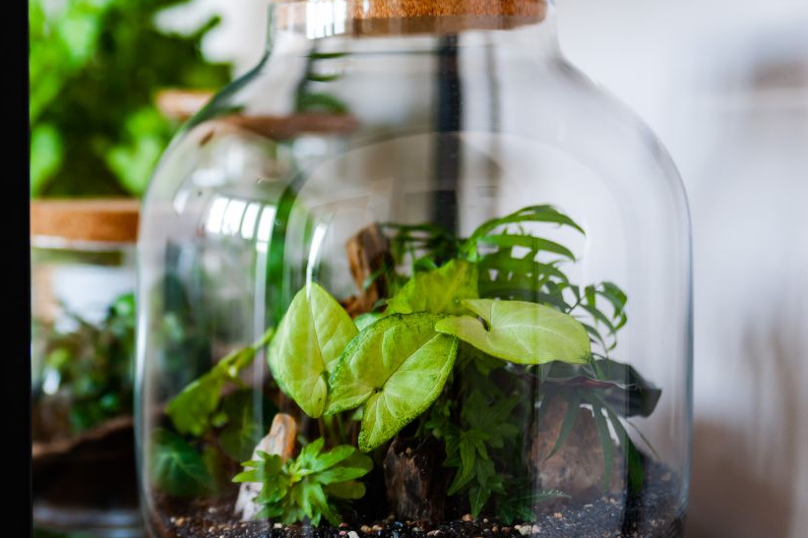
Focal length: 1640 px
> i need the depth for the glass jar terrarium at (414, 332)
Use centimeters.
I'd say 64.8 centimeters.
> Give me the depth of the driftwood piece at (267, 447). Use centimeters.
Estimated at 69.0 centimeters.
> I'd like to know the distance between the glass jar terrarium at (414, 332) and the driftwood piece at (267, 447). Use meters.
Somewhere around 0.086 meters.
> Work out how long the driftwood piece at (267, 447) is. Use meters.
Best guess, 0.048 meters.
